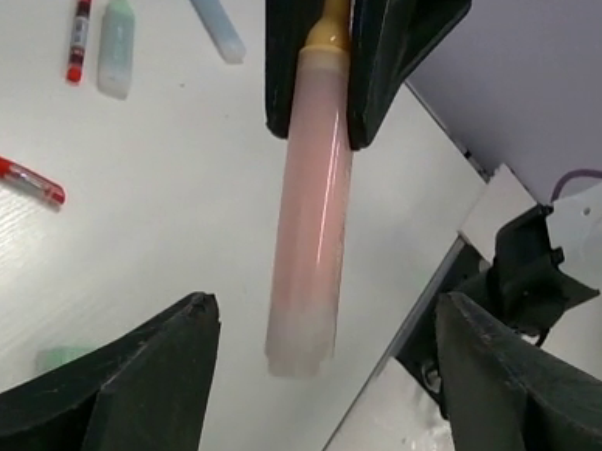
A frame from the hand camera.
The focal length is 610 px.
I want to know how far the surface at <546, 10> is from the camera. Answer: Around 67.8 cm
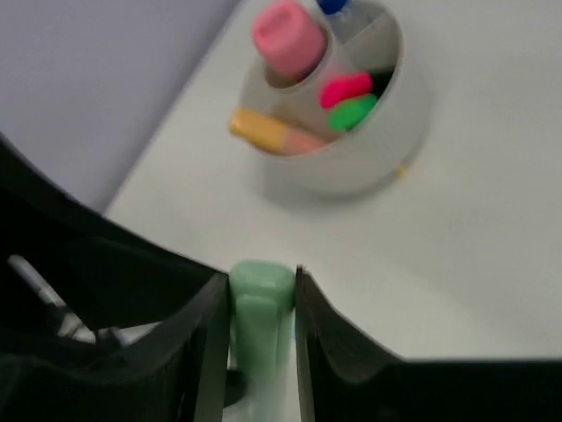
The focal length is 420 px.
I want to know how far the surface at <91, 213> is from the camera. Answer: Around 16.5 cm
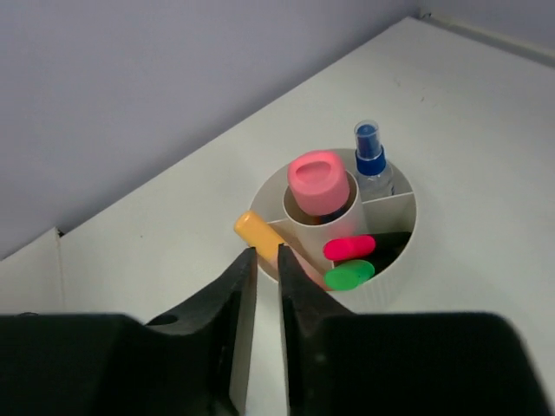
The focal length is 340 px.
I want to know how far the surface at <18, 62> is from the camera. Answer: Around 39.6 cm
